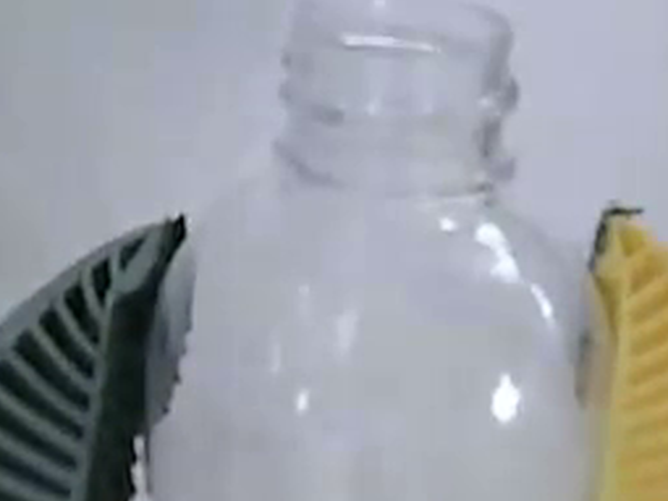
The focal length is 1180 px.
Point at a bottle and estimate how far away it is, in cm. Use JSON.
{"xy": [370, 447], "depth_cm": 10.0}
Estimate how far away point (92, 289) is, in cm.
11.3
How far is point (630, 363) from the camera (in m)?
0.107
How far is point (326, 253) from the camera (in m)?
0.104
